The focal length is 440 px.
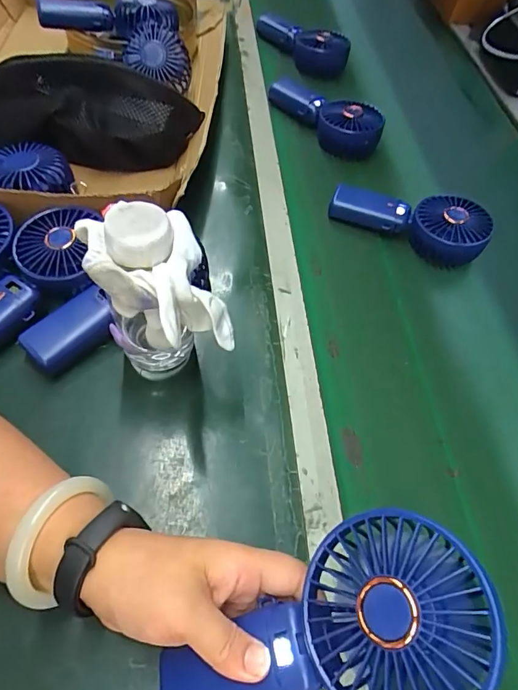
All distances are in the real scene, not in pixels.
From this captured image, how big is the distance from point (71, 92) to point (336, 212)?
1.053ft

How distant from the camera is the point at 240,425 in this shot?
0.368 metres

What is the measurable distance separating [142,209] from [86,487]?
0.183 metres

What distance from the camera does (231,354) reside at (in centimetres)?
40.4

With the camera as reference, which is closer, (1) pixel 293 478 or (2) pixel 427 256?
(1) pixel 293 478

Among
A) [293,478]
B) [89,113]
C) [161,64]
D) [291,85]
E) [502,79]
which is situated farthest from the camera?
[502,79]

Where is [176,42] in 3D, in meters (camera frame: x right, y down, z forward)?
(-0.102, -0.371, 0.543)

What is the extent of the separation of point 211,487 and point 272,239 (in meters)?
0.303

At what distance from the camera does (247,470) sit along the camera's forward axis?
35.1cm

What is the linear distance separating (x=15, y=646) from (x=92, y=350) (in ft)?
0.722

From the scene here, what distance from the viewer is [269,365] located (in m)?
0.406

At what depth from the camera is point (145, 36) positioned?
1.879 ft

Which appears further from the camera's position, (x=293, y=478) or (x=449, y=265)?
(x=449, y=265)

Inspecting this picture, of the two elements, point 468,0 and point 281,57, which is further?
point 468,0

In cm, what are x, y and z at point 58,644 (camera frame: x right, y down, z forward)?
(-12.8, 19.1, 27.8)

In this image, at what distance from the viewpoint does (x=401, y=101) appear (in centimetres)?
125.7

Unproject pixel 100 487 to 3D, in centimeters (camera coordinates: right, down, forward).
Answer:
(-10.2, 9.2, 28.2)

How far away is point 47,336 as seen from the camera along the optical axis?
368 millimetres

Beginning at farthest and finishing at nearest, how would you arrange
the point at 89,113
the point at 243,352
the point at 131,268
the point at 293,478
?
the point at 89,113, the point at 243,352, the point at 293,478, the point at 131,268

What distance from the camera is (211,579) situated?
23.0 centimetres

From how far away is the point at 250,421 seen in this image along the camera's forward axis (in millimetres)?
370

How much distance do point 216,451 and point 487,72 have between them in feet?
2.740

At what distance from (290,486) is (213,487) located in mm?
61
